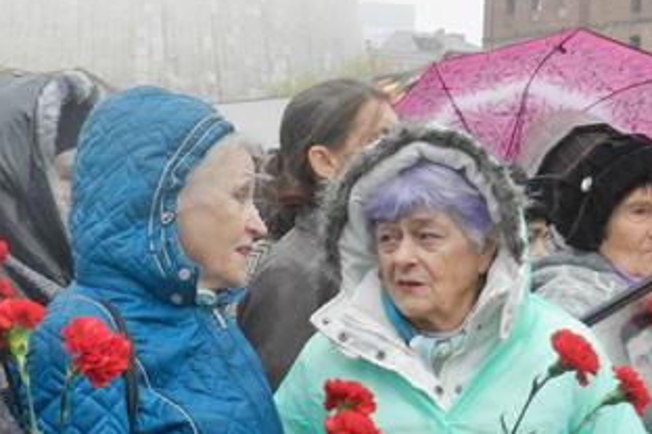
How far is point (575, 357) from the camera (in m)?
2.365
